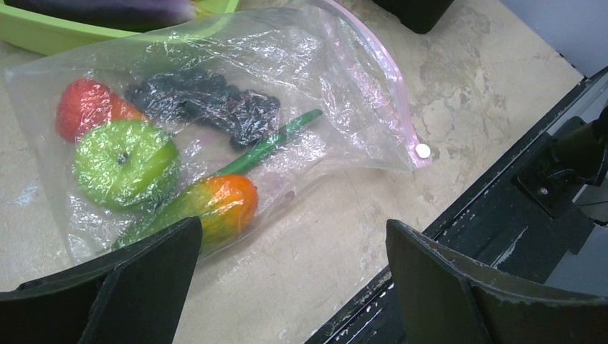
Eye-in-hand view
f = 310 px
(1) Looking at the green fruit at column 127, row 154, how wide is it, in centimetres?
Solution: Roughly 7.6 cm
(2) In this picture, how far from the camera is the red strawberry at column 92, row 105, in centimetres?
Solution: Roughly 24.4 cm
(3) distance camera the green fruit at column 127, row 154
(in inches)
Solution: Roughly 9.1 in
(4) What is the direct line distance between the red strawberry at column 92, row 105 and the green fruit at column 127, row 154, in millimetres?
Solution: Roughly 55 mm
